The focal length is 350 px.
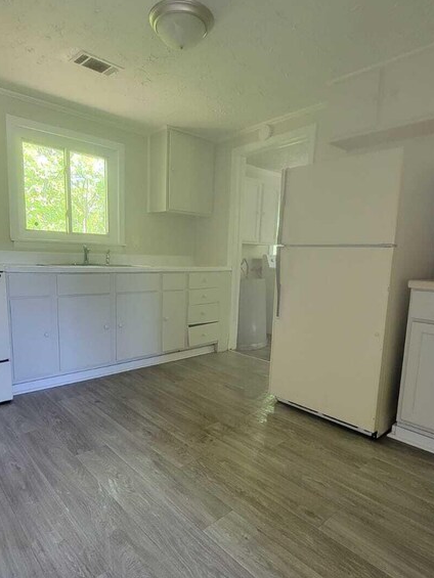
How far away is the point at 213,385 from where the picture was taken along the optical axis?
9.83 feet

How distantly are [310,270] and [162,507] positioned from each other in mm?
1647

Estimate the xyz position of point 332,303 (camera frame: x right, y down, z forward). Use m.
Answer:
(0.73, 0.10, 2.28)

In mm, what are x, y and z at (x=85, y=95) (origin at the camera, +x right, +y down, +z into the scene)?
(-1122, -1628, 3094)

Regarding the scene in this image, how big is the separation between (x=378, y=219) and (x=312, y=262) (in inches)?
18.7

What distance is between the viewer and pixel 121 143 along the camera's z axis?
3.81 m

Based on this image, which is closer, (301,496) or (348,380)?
(301,496)

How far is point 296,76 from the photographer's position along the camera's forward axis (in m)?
2.71

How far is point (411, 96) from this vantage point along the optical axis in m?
2.41

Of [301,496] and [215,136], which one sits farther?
[215,136]

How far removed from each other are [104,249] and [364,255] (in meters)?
2.63

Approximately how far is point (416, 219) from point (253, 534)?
1.90m

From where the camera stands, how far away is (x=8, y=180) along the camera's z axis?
3.09 meters

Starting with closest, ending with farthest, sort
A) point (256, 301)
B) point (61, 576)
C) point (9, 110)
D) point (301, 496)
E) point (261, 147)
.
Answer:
point (61, 576)
point (301, 496)
point (9, 110)
point (261, 147)
point (256, 301)

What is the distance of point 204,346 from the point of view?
13.2 feet

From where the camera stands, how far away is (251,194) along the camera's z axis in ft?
14.5

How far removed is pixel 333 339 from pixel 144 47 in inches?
88.3

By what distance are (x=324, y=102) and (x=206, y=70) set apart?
1083 millimetres

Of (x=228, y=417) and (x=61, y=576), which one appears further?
(x=228, y=417)

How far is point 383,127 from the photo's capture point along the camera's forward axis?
255 centimetres

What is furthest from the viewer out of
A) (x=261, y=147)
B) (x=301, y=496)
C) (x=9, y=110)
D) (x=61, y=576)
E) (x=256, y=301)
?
(x=256, y=301)

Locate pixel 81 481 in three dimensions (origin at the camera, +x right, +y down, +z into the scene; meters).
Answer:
(-0.65, 0.93, 1.62)

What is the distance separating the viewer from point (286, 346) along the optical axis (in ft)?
8.29
